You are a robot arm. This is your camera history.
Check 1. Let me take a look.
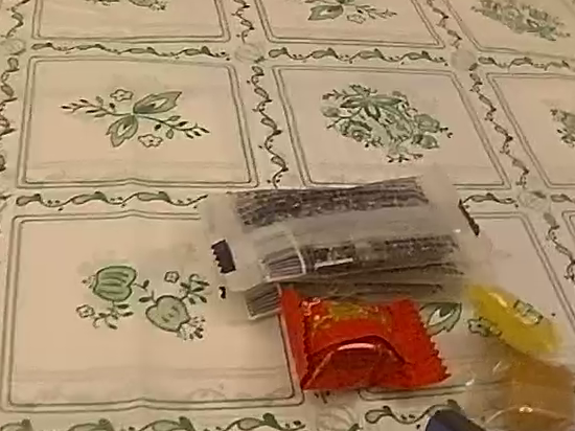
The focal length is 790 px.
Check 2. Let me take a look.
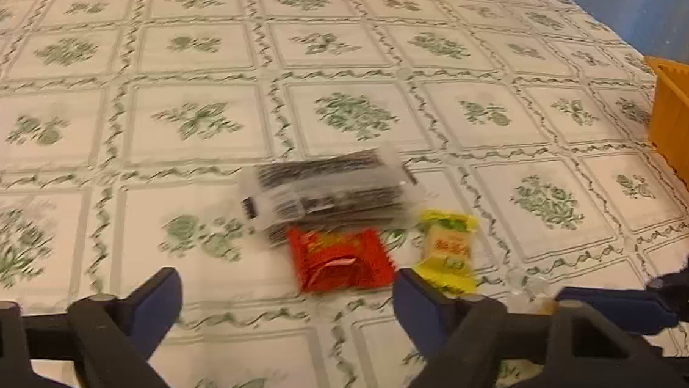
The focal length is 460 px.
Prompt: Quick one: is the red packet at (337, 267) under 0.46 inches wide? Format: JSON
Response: {"value": false}

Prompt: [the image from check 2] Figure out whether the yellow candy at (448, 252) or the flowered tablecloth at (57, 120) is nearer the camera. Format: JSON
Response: {"value": "yellow candy"}

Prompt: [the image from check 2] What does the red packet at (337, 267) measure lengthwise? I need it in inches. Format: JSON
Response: {"value_in": 1.8}

